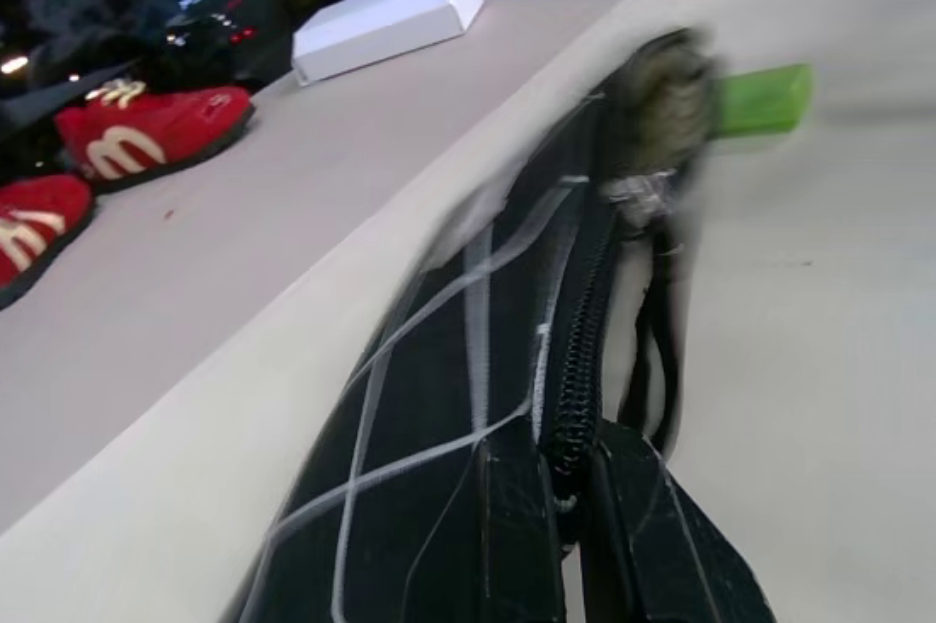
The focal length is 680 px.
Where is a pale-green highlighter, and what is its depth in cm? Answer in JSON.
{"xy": [761, 97], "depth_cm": 27.0}
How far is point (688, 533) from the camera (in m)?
0.071
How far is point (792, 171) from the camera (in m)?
0.245
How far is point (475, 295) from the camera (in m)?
0.133
